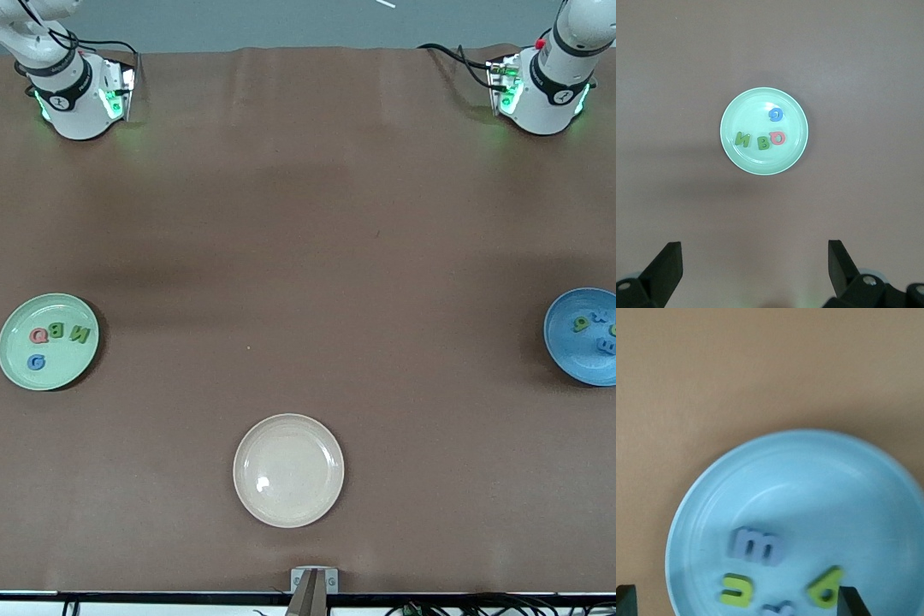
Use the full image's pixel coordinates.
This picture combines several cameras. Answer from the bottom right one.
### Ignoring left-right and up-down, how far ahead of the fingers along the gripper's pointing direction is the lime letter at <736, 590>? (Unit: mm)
Around 108mm.

